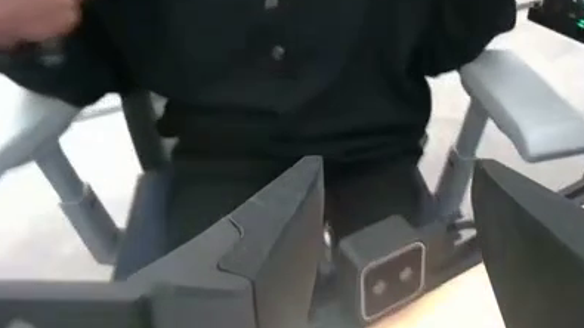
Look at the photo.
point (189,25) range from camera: 436 millimetres
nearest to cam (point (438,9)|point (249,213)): Point (249,213)
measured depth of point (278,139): 505 millimetres
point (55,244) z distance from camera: 1503 millimetres
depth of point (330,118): 493 millimetres
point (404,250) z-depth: 263 millimetres
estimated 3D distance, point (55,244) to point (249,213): 1585 millimetres
